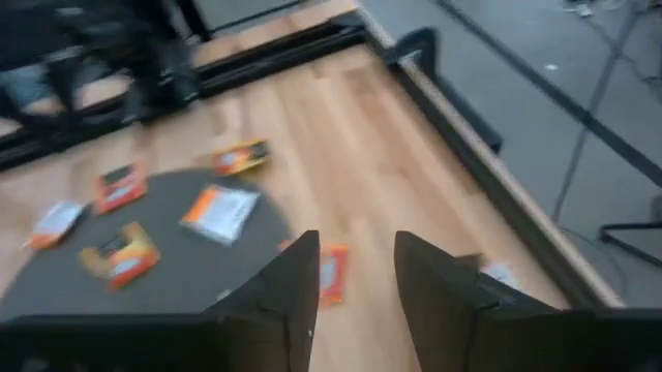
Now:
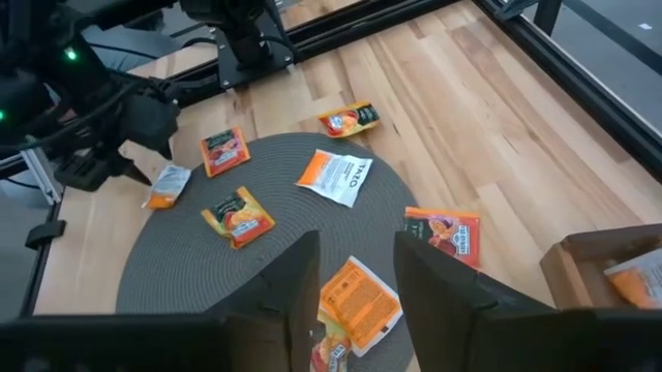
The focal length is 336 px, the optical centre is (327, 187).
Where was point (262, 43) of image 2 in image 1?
[168, 80]
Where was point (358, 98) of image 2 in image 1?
[255, 135]
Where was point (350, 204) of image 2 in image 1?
[231, 238]
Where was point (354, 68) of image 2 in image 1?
[255, 106]
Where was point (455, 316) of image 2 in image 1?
on the gripper
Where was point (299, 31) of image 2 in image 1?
[208, 69]
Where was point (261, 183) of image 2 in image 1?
[150, 219]
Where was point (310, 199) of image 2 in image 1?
[196, 235]
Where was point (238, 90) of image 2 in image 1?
[145, 124]
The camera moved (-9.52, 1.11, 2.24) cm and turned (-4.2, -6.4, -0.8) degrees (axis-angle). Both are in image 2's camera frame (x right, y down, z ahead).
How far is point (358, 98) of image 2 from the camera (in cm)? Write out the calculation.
In image 1: (255, 135)
Lens distortion: small
Without the rotation = (255, 135) rotated by (4.2, 6.4, 0.8) degrees = (294, 110)
Parallax in x = 294 - 358 = -64 px
Pixels from centre = 294 - 327 = -33 px
Depth = (focal length · move right - pixels from centre · move ahead) / parallax = (336 · (-9.52) - (-33) · 2.24) / (-64) = (-3198.72 - (-73.92)) / (-64) = -3124.8 / (-64) = 48.8 cm
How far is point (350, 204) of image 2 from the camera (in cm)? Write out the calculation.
In image 1: (231, 238)
Lens distortion: small
Without the rotation = (231, 238) rotated by (4.2, 6.4, 0.8) degrees = (271, 211)
Parallax in x = 271 - 350 = -79 px
Pixels from centre = 271 - 327 = -56 px
Depth = (focal length · move right - pixels from centre · move ahead) / parallax = (336 · (-9.52) - (-56) · 2.24) / (-79) = (-3198.72 - (-125.44)) / (-79) = -3073.28 / (-79) = 38.9 cm
